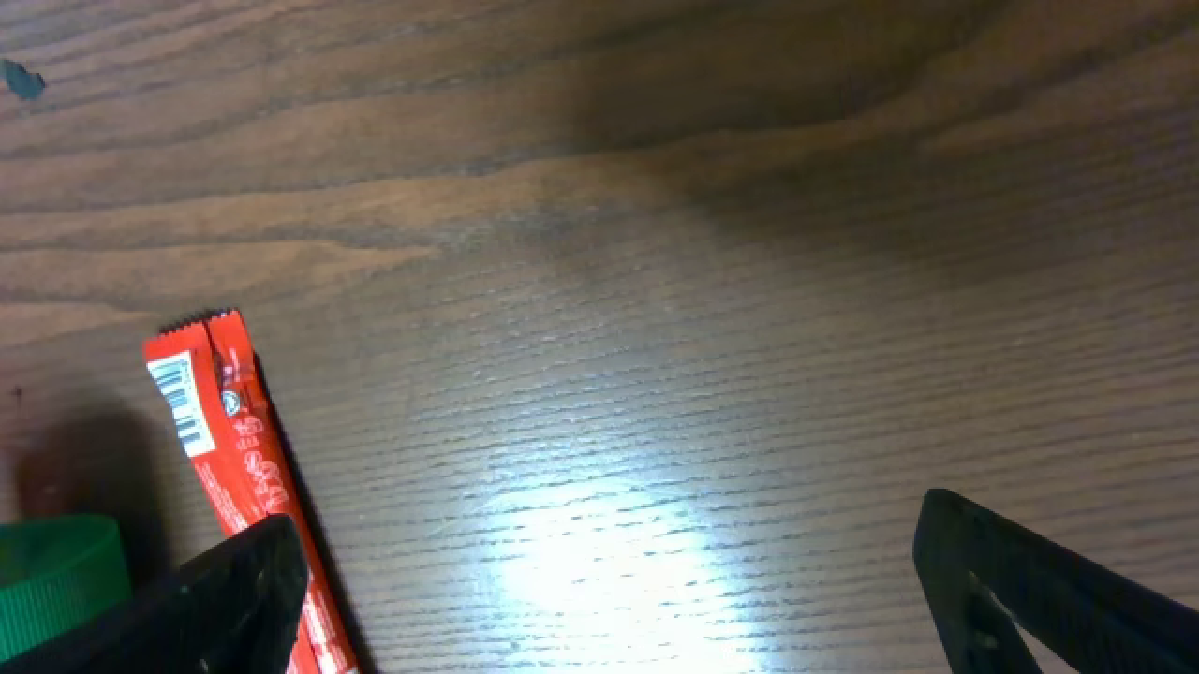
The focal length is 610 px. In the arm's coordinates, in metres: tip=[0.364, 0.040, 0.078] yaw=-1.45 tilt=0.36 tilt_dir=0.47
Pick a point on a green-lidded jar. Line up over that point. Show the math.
Green-lidded jar: pixel (64, 577)
Spot straight below the gripper: (633, 425)
Error right in the image: about -0.163 m
Error up in the image: about -0.044 m
Image right, in the arm's axes = (cos(yaw), sin(yaw)) = (cos(-1.45), sin(-1.45)) = (0.121, -0.993)
Image up, in the arm's axes = (-sin(yaw), cos(yaw)) = (0.993, 0.121)
Move = error right * image right + error up * image up = -0.163 * (0.121, -0.993) + (-0.044) * (0.993, 0.121) = (-0.063, 0.157) m
New position = tip + move = (0.364, 0.040) + (-0.063, 0.157) = (0.301, 0.197) m
Length of the move = sqrt((-0.063)^2 + 0.157^2) = 0.169 m
Lined up before moving (within 0.02 m)? 0.169 >= 0.02, so no
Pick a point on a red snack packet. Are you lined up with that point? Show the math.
Red snack packet: pixel (201, 366)
Spot straight below the gripper: (633, 425)
Error right in the image: about -0.137 m
Error up in the image: about 0.016 m
Image right, in the arm's axes = (cos(yaw), sin(yaw)) = (cos(-1.45), sin(-1.45)) = (0.121, -0.993)
Image up, in the arm's axes = (-sin(yaw), cos(yaw)) = (0.993, 0.121)
Move = error right * image right + error up * image up = -0.137 * (0.121, -0.993) + 0.016 * (0.993, 0.121) = (-0.001, 0.138) m
New position = tip + move = (0.364, 0.040) + (-0.001, 0.138) = (0.363, 0.178) m
Length of the move = sqrt((-0.001)^2 + 0.138^2) = 0.138 m
Lined up (within 0.02 m)? 0.138 >= 0.02, so no
